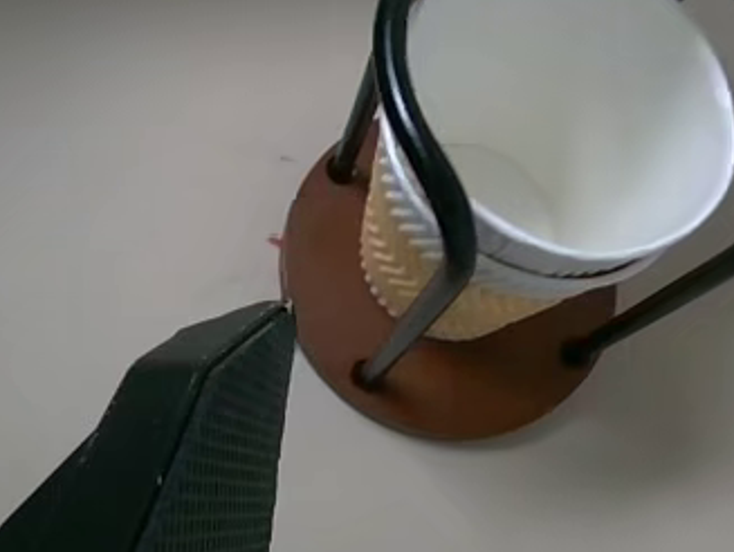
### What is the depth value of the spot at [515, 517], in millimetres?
258 mm

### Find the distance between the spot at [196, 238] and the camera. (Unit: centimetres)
26.6 cm

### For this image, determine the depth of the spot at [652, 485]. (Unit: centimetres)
26.5 cm

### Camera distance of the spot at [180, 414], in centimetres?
7.3 cm

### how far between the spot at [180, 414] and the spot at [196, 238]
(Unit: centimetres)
19.8 cm

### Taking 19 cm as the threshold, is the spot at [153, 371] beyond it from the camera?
No

